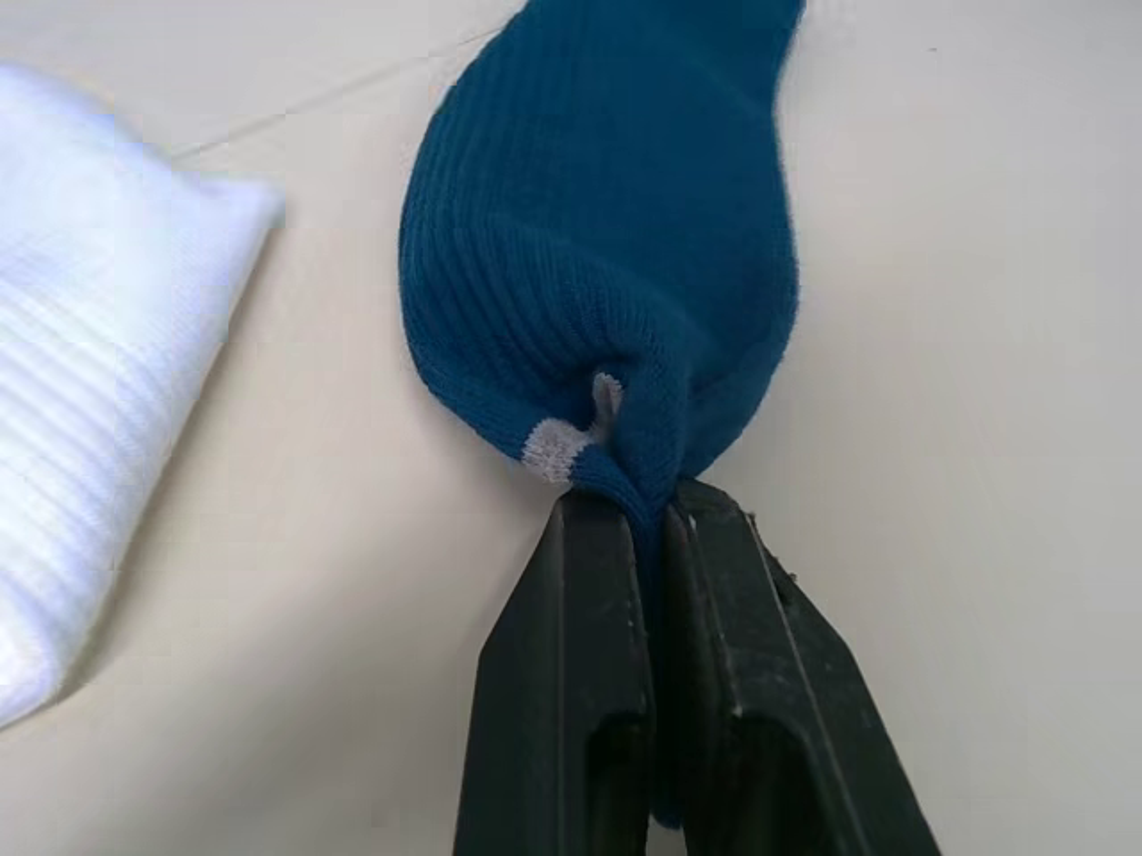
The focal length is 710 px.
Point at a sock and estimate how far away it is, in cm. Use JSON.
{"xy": [129, 254], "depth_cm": 12.4}
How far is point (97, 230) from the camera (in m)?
0.127
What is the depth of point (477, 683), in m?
0.063
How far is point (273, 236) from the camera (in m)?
0.141
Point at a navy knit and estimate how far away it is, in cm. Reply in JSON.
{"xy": [600, 268], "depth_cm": 10.1}
